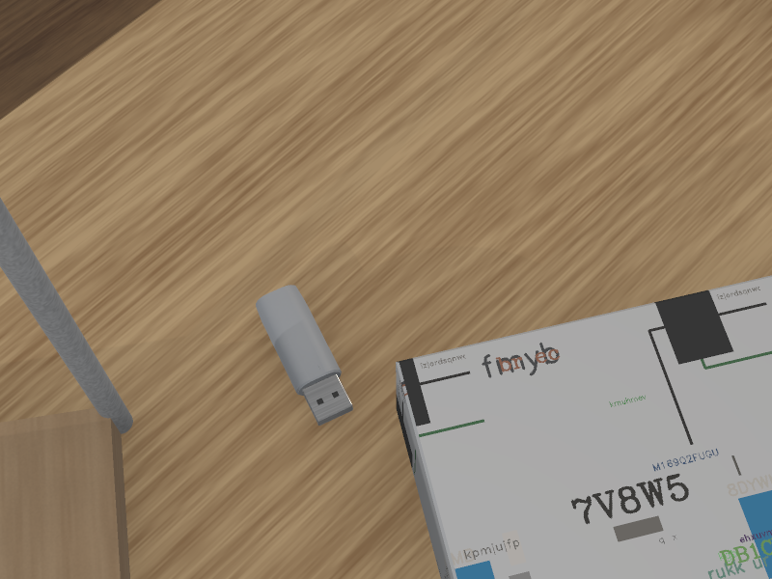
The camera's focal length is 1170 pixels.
Prompt: Compute the norm of the vector from the spot at pixel <490, 522> to the plug at <304, 352>. (Unit: meters)
Response: 0.088

Prompt: Camera-to-plug at <304, 352> range in meters?
Response: 0.370

Prompt: Work out how far the spot at pixel <250, 128> is from the camera's viewpoint. (Unit: meters)
Response: 0.420

Prompt: From this vantage point, how far off is the spot at pixel <535, 322> in meters?
Response: 0.386

Prompt: distance camera the spot at pixel <484, 457>
(Unit: meters)
Response: 0.324

Prompt: Compute the depth of the spot at pixel <336, 408> in camera coordinates. (Unit: meters)
Response: 0.365

Prompt: For this image, determine the depth of the spot at pixel <750, 510>. (Unit: meters)
Response: 0.316

Prompt: Estimate the distance between the camera and the spot at pixel <638, 151>. (Unit: meters)
Response: 0.414

